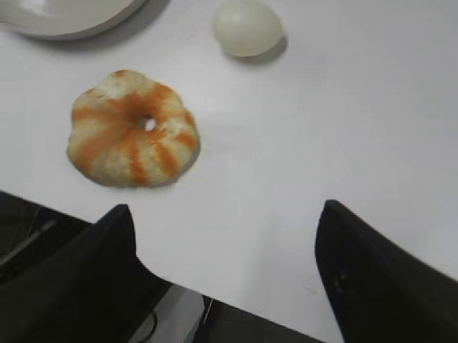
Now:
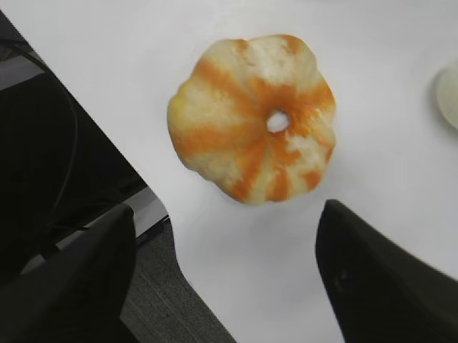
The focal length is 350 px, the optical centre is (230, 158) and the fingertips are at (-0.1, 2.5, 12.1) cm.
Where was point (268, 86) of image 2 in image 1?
[117, 101]
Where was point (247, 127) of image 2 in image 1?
[113, 127]
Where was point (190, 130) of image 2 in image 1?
[79, 150]
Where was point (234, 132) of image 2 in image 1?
[106, 133]
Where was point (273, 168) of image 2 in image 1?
[149, 145]
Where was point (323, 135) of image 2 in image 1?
[175, 110]
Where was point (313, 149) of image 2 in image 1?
[174, 122]
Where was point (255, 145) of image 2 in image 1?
[127, 136]
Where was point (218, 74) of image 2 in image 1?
[79, 111]
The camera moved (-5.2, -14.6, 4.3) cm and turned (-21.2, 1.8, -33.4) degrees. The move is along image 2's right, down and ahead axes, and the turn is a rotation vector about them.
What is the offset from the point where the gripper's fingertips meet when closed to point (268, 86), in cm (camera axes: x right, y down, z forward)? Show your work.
In image 1: (117, 101)
Lens distortion: small
Corrected for the turn = (117, 101) rotated by (21.2, -1.8, 33.4) degrees = (185, -113)
Shift in y = -113 - 86 = -199 px
Pixels from centre = -113 - 158 = -271 px
Depth = (focal length * move down - pixels from centre * move ahead) / shift = (350 * (-14.6) - (-271) * 4.3) / (-199) = (-5110 - (-1165.3)) / (-199) = -3944.7 / (-199) = 19.8 cm
Right of the camera = (x - centre x) * depth / focal length = (268 - 230) * 19.8 / 350 = 2.1 cm
Down from the camera = (y - centre y) * depth / focal length = (86 - 158) * 19.8 / 350 = -4.1 cm
From the fingertips = (right, down, depth) - fingertips = (2.1, -4.1, 19.8) - (-0.1, 2.5, 12.1) = (2.2, -6.6, 7.7) cm
Between the fingers? no
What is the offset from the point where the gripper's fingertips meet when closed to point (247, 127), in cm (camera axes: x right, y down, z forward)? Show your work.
In image 1: (113, 127)
Lens distortion: small
Corrected for the turn = (113, 127) rotated by (21.2, -1.8, 33.4) degrees = (166, -85)
Shift in y = -85 - 127 = -212 px
Pixels from centre = -85 - 158 = -243 px
Depth = (focal length * move down - pixels from centre * move ahead) / shift = (350 * (-14.6) - (-243) * 4.3) / (-212) = (-5110 - (-1044.9)) / (-212) = -4065.1 / (-212) = 19.2 cm
Right of the camera = (x - centre x) * depth / focal length = (247 - 230) * 19.2 / 350 = 0.9 cm
Down from the camera = (y - centre y) * depth / focal length = (127 - 158) * 19.2 / 350 = -1.7 cm
From the fingertips = (right, down, depth) - fingertips = (0.9, -1.7, 19.2) - (-0.1, 2.5, 12.1) = (1.0, -4.2, 7.1) cm
Between the fingers? no
